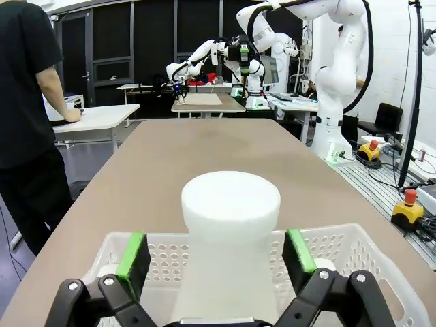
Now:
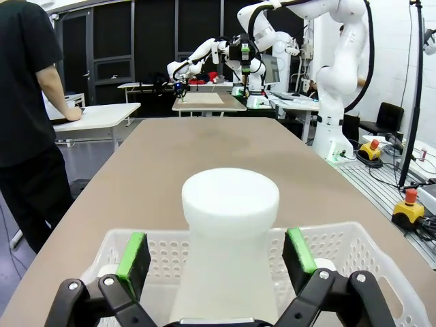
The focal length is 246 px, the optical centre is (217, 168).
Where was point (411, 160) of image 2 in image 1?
[410, 160]
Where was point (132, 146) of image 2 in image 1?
[131, 147]
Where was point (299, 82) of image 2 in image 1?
[298, 83]
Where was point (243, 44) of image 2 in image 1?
[242, 45]
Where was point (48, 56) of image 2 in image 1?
[48, 57]
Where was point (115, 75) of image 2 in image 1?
[114, 77]
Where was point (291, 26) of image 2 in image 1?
[290, 27]
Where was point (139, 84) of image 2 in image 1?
[138, 85]
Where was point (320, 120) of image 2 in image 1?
[319, 121]
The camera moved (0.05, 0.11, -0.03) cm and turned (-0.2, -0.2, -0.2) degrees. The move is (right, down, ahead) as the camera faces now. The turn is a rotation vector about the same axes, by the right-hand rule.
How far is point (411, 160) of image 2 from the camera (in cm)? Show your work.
Match in image 1: (410, 160)
Lens distortion: too large to triangulate
Depth ≈ 90.7 cm
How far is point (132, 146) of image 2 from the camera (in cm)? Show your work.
Match in image 1: (131, 147)
Lens distortion: small
With the camera's turn undone = (131, 147) rotated by (0.2, 0.2, 0.2) degrees = (132, 146)
Shift in x = 132 - 132 = 0 px, too small to triangulate
Depth ≈ 71.9 cm
